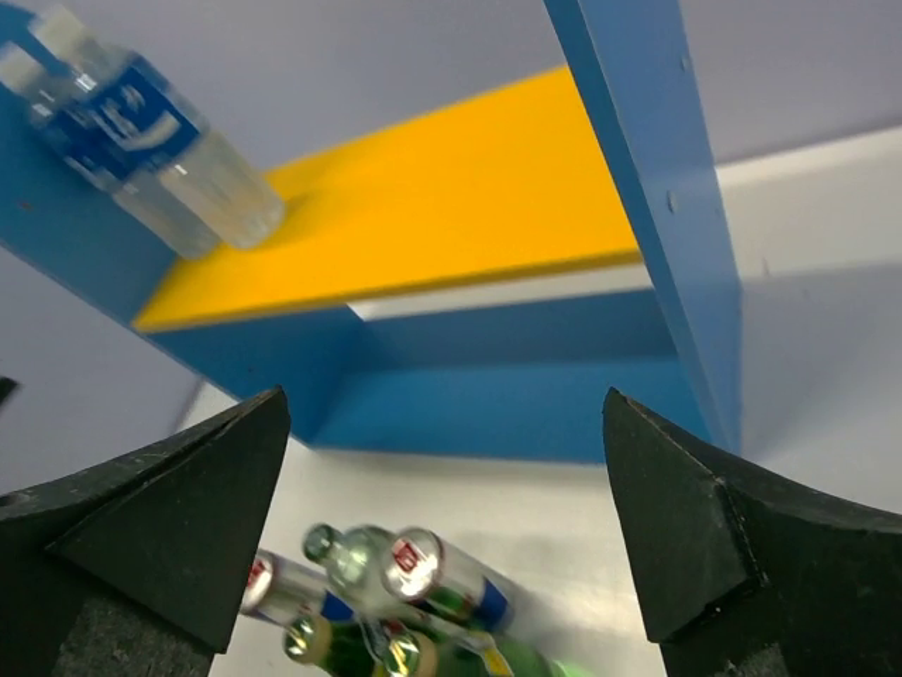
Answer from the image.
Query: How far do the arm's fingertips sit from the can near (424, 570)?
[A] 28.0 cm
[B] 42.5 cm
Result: A
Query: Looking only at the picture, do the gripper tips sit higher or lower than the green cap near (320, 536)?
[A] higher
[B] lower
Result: A
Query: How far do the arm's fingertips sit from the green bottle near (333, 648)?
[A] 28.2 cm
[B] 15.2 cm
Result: A
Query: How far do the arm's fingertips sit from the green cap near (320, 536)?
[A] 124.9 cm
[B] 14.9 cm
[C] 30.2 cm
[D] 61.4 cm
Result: C
